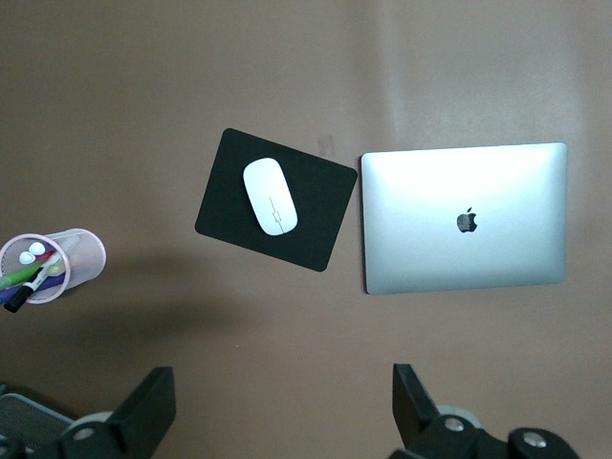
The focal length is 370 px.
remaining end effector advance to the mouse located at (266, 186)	37.0 centimeters
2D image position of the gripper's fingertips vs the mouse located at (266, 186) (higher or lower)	lower
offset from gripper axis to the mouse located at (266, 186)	left 5.1 centimeters and up 9.6 centimeters
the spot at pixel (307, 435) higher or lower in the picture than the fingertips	lower
